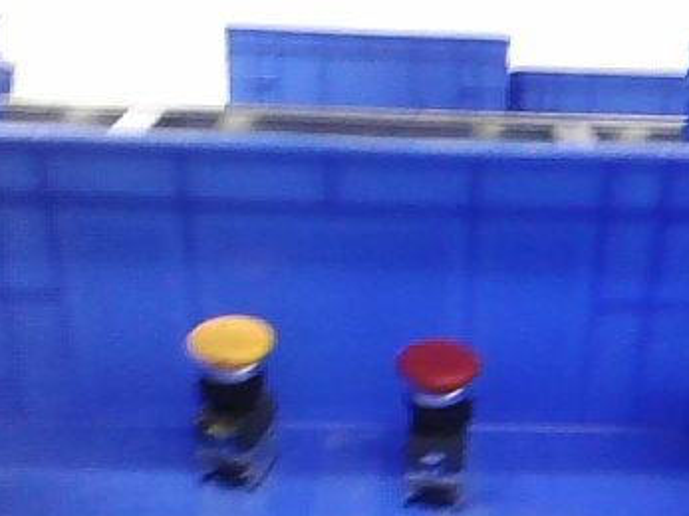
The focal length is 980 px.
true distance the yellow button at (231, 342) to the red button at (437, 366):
4 in
